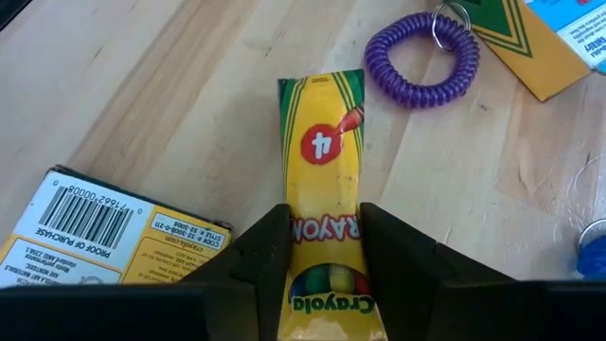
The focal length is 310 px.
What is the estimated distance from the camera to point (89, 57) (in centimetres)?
14.0

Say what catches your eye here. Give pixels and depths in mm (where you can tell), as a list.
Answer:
- purple coil band [421,59]
- slim yellow crayon box [322,142]: 106 mm
- barcode [105,238]: 106 mm

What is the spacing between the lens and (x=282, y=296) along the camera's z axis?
0.091 meters

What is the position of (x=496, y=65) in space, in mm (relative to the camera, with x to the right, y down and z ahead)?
(98, -52, 153)

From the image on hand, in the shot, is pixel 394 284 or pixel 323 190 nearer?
pixel 394 284

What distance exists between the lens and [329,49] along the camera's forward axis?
0.491ft

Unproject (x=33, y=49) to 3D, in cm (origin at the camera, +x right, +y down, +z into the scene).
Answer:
(-12.3, -5.5, 14.0)

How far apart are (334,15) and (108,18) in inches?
4.37

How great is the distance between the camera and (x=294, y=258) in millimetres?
97

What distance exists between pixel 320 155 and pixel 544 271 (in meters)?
0.103

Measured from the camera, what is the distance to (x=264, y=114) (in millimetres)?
136

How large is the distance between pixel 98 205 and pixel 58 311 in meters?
0.086

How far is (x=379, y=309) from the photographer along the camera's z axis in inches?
3.50

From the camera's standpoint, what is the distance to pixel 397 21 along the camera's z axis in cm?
14.9

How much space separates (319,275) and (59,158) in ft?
0.376

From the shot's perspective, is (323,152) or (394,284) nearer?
(394,284)

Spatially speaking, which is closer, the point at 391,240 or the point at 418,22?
the point at 391,240

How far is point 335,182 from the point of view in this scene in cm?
10.2
